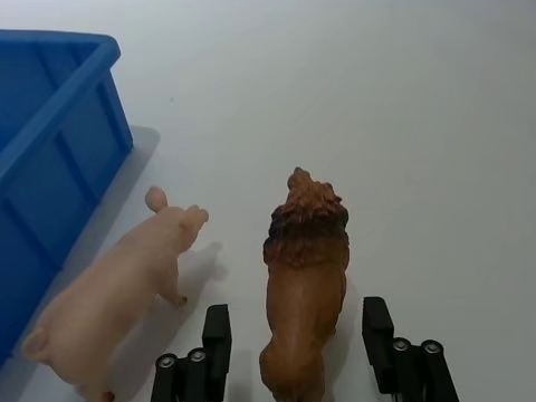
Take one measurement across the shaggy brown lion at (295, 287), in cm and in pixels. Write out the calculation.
Real span ~ 2.9 cm
Opposite edges: (267, 286), (345, 289)
Span in the image = sqrt((345 - 267)**2 + (289 - 286)**2) = 78 px
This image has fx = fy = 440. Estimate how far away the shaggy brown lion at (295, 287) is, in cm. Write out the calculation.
Distance = focal length * real span / span in the image = 440 * 2.9 / 78 = 16.4 cm
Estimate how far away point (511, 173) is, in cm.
27.4
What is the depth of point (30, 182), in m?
0.21
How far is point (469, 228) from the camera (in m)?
0.25
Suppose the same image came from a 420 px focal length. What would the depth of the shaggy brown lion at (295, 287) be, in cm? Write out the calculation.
Distance = focal length * real span / span in the image = 420 * 2.9 / 78 = 15.6 cm
